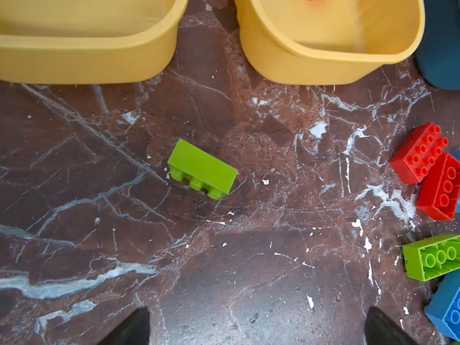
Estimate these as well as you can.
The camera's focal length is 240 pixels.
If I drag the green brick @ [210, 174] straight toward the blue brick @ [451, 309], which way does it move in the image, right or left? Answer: right
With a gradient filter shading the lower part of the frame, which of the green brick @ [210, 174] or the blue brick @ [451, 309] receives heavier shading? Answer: the blue brick
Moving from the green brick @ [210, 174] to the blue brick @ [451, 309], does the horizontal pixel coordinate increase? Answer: yes
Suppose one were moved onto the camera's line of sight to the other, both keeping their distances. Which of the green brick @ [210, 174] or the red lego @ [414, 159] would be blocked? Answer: the red lego
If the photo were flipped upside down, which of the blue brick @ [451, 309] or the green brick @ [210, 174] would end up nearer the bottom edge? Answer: the green brick
